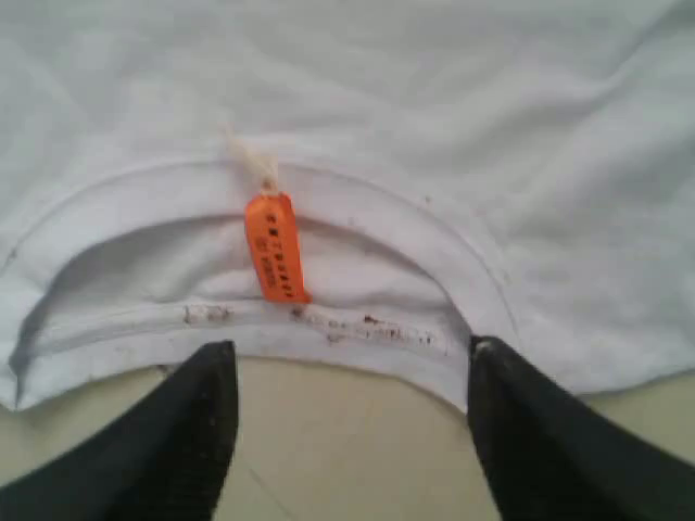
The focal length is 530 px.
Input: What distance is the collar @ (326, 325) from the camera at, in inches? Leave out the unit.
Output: 8.0
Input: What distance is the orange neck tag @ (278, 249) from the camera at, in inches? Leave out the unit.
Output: 6.9
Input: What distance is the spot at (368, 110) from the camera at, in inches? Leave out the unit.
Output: 7.1
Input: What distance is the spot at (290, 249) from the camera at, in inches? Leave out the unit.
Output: 7.0
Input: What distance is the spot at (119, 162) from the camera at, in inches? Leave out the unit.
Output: 7.0
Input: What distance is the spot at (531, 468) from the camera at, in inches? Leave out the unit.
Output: 3.4
